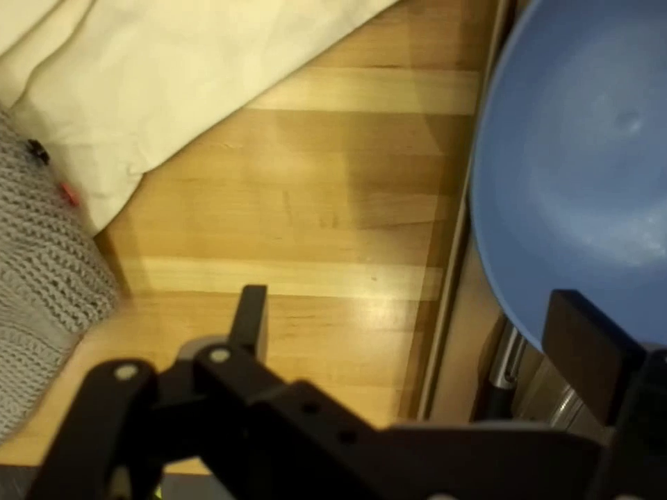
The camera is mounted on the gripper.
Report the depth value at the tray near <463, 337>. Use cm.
Around 40.1cm

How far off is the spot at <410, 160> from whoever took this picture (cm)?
Around 34.6cm

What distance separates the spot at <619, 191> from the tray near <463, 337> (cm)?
Around 15.0cm

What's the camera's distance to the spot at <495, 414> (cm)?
Around 41.2cm

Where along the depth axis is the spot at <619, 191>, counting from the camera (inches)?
Around 13.9in

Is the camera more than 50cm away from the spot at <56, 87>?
No

